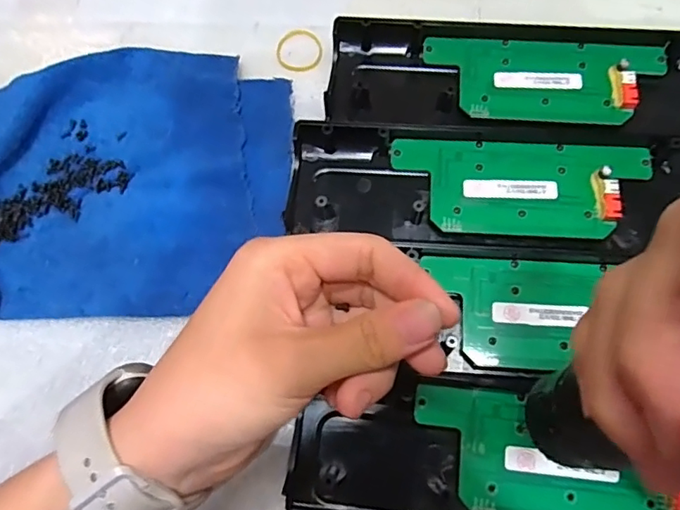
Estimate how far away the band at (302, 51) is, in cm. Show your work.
Opposite edges: (275, 51), (323, 51)
True span ≈ 3.0 cm
Apparent span = 323 − 275 = 48 px
Focal length ≈ 540 px
Distance from the camera = focal length × true span / apparent span = 540 × 3.0 / 48 = 33.8 cm
